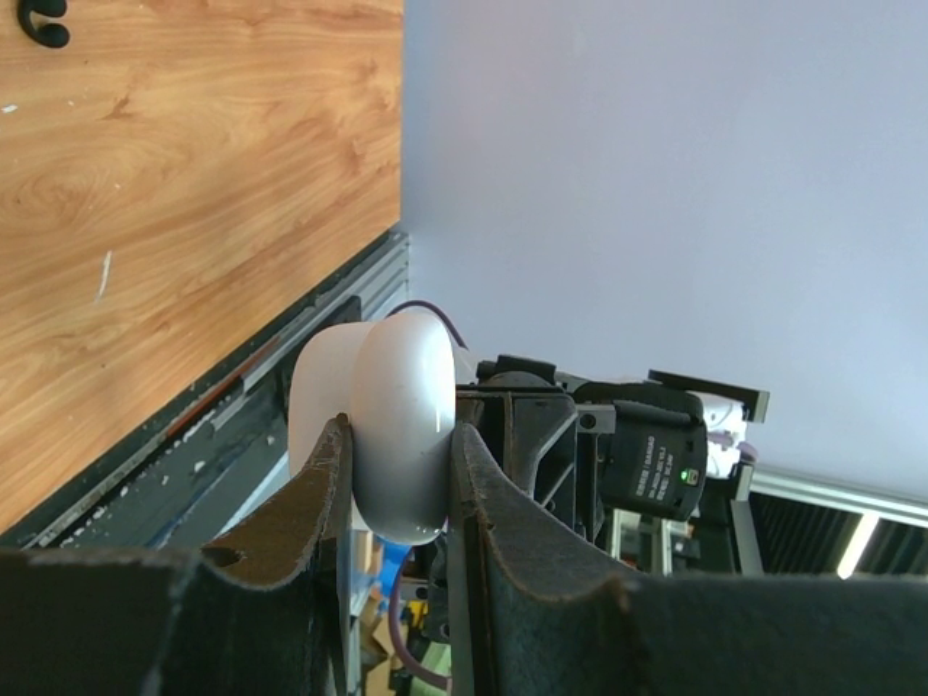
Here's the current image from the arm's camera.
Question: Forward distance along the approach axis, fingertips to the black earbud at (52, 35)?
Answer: 238 mm

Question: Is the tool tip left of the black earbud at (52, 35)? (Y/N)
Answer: N

